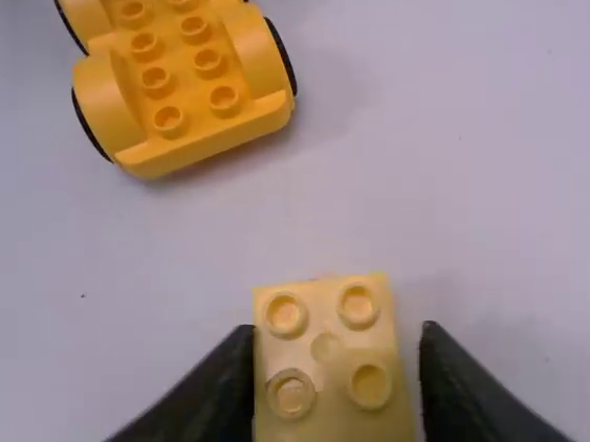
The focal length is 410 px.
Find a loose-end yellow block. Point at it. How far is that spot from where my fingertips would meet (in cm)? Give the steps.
Where the fingertips would meet: pixel (339, 346), depth ≈ 9.5 cm
Loose-end yellow block: pixel (329, 378), depth ≈ 8.6 cm
Forward = object depth - fingertip depth = 8.6 - 9.5 = -0.9 cm
Right of the fingertips ≈ -0.2 cm
Down from the fingertips ≈ 0.4 cm
Straight-line distance = √(forward² + right² + down²) = √((-0.9)² + (-0.2)² + 0.4²) = 1.0 cm
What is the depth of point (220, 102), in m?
0.119
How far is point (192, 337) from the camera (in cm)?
10.9
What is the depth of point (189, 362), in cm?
10.6
